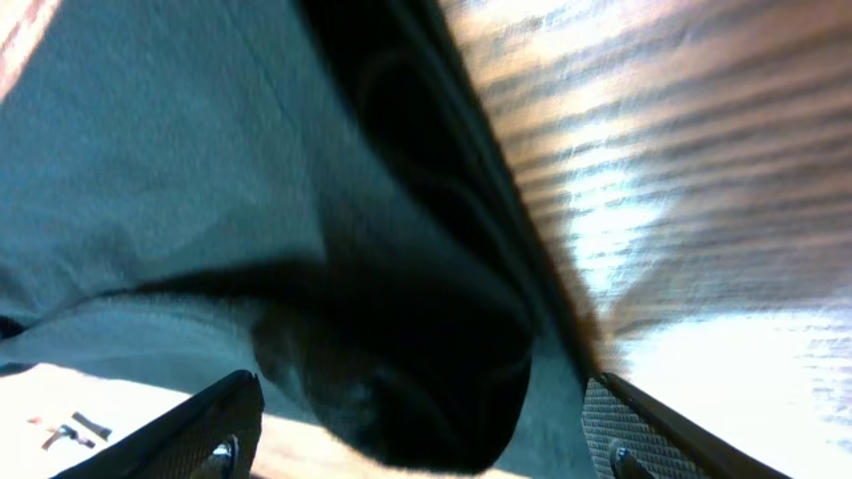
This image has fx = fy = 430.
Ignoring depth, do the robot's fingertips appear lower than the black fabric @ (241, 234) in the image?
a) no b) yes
b
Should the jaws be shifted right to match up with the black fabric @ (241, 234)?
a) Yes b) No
b
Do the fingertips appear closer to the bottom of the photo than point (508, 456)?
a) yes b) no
b
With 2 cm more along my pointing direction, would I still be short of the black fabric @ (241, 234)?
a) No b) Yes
b
